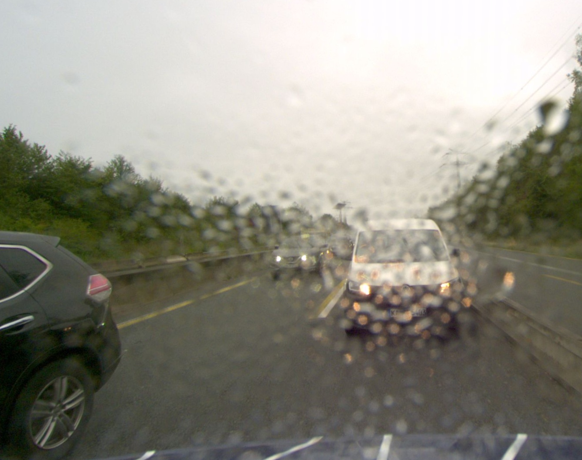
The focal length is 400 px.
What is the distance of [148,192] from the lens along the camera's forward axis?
57.8m

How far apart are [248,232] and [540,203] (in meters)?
62.0

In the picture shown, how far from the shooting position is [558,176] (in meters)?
33.0

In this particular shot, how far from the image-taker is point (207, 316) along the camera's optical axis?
9227mm

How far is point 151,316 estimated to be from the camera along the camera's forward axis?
9851 millimetres

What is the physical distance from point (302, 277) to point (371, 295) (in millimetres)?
10326

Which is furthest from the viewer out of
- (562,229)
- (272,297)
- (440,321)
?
(562,229)

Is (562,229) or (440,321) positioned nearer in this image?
(440,321)

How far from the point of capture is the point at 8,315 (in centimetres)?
314

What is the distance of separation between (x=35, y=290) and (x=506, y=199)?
4556 centimetres

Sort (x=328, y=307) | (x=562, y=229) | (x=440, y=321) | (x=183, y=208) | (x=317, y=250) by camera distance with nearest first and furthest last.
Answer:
(x=440, y=321), (x=328, y=307), (x=317, y=250), (x=562, y=229), (x=183, y=208)

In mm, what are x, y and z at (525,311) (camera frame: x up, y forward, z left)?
(-1627, 6989, -4663)

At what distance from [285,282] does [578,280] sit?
968cm

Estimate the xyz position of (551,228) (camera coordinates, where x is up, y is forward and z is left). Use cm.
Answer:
(11, 2694, -2019)

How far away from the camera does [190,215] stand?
74.7 metres

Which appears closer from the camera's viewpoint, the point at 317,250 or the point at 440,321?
the point at 440,321

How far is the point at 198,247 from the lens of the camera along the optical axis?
6359cm

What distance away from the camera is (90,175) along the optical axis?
51.6 m

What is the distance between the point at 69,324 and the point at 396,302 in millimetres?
3379

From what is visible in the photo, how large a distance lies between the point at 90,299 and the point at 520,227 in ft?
120

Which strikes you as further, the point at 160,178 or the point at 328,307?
the point at 160,178

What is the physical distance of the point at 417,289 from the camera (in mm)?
5268

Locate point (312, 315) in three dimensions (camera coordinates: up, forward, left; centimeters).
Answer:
(-179, 838, -54)
